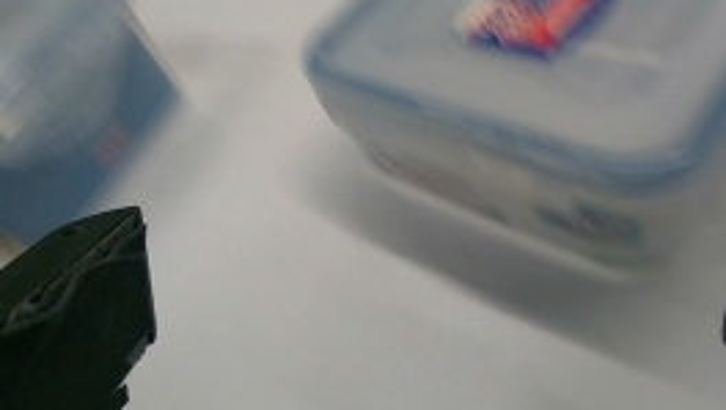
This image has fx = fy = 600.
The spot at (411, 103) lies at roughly 160 mm from the camera.
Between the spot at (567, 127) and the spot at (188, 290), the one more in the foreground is the spot at (567, 127).
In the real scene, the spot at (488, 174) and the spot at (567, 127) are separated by 27 mm, point to point.
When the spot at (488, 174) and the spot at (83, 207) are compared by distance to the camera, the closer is the spot at (488, 174).
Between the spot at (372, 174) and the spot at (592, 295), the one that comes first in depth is the spot at (592, 295).
